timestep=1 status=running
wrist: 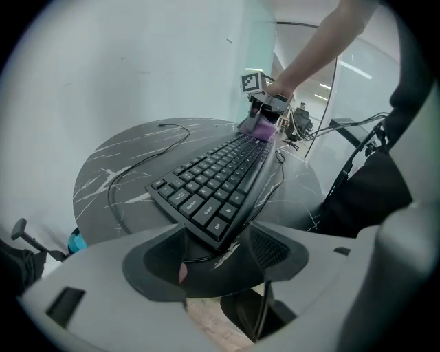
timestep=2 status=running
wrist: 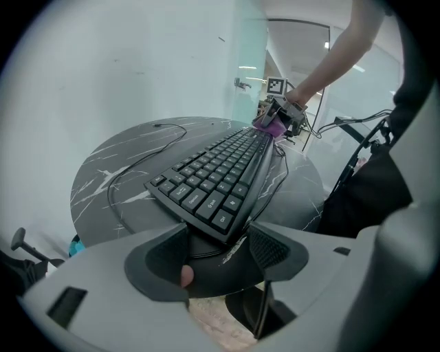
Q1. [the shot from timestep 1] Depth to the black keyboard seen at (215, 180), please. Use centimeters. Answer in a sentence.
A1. The camera is 15.7 cm from the black keyboard seen at (215, 180).

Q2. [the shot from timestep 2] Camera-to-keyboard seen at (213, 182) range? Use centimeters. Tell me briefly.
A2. 14.2 cm.

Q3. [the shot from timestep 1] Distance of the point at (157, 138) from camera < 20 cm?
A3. No

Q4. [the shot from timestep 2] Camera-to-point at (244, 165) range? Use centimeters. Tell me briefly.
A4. Roughly 18.3 cm from the viewpoint.

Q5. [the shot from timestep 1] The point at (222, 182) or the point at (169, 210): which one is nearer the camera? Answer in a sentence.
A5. The point at (169, 210) is nearer the lens.

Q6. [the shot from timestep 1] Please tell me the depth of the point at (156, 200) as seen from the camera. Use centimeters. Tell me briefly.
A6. 11.8 cm or so.

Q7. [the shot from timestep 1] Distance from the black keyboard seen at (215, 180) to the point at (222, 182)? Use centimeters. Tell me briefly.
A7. 1.0 cm

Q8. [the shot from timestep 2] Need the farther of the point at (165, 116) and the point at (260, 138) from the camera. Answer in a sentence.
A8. I think the point at (165, 116).

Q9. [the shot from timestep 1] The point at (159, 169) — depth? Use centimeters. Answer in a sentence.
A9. It's about 19.2 cm away.

